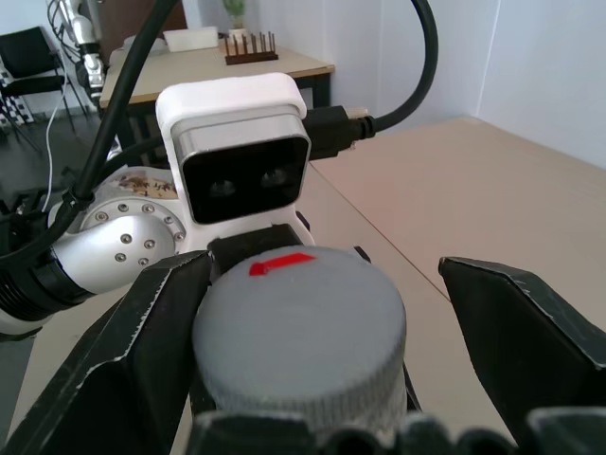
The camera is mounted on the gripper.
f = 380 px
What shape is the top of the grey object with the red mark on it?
Round, like a disc
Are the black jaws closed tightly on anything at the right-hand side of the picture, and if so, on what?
No, the jaw on the right has a clear gap beside it and isn't gripping anything.
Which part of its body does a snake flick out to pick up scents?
A snake flicks out its tongue to pick up scents.
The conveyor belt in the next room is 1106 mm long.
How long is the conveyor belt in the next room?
1106 mm
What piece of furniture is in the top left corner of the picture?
It is a black chair.
Depth-wise, which is further back, the point at (50, 249) or the grey lid @ (298, 323)? Answer in a sentence.
In this photo, of the point at (50, 249) and the grey lid @ (298, 323), the more distant one is the point at (50, 249).
